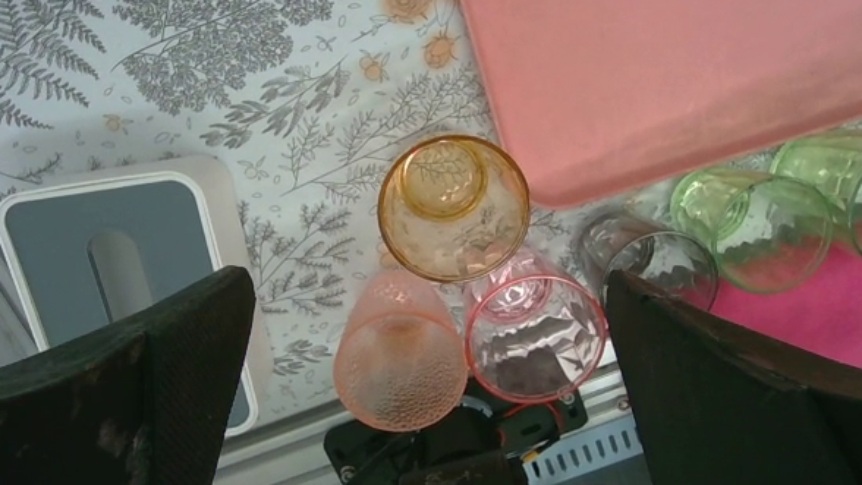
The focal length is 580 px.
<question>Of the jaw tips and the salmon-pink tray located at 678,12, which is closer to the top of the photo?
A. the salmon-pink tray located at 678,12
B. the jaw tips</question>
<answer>A</answer>
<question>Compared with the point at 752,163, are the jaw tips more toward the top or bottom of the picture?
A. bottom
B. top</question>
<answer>A</answer>
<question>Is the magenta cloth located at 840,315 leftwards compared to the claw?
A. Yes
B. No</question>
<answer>B</answer>
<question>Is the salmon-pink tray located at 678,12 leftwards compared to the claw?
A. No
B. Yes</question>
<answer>A</answer>
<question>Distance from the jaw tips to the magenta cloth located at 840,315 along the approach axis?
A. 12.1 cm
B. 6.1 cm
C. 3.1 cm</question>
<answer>A</answer>
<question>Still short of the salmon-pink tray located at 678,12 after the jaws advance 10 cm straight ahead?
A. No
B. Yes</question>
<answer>B</answer>
